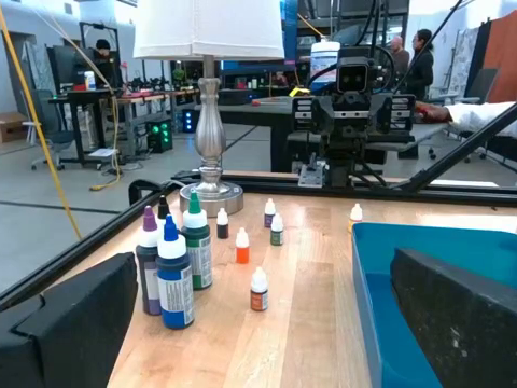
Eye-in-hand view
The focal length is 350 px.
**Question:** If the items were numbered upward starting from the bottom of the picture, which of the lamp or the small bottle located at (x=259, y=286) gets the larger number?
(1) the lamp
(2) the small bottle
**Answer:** (1) the lamp

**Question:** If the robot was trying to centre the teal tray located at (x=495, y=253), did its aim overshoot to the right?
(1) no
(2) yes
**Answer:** (1) no

